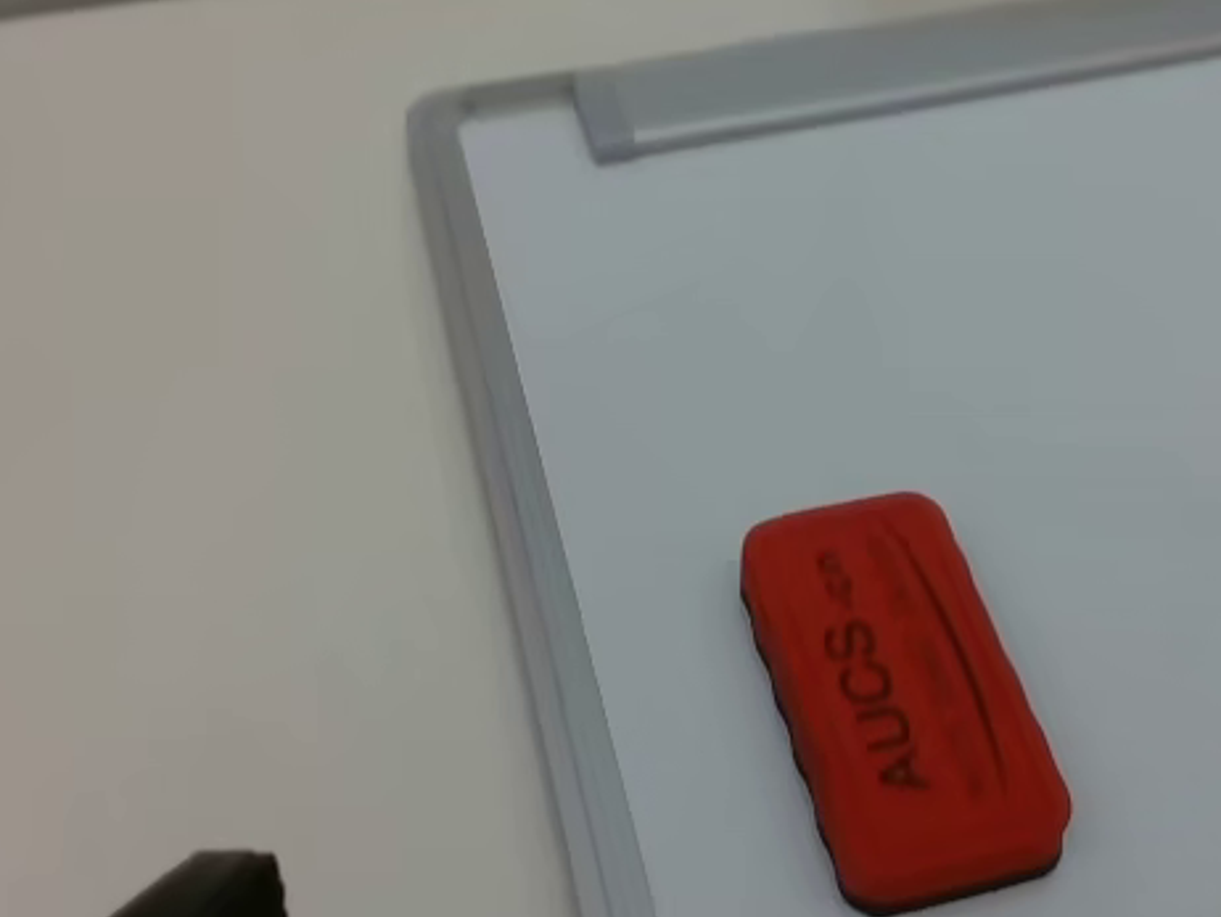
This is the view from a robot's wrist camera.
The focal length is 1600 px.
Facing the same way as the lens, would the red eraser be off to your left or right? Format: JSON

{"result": "right"}

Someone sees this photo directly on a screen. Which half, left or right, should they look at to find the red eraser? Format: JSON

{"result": "right"}

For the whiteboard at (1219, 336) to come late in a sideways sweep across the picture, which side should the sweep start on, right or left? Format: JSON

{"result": "left"}

